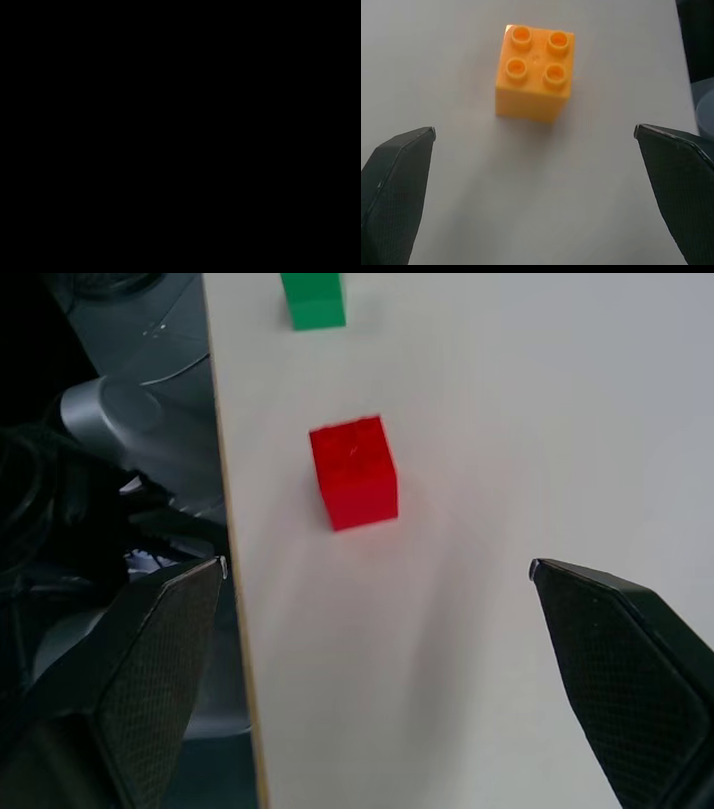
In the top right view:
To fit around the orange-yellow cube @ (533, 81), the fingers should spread 3.0 centimeters.
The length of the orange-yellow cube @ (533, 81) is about 4.3 centimeters.
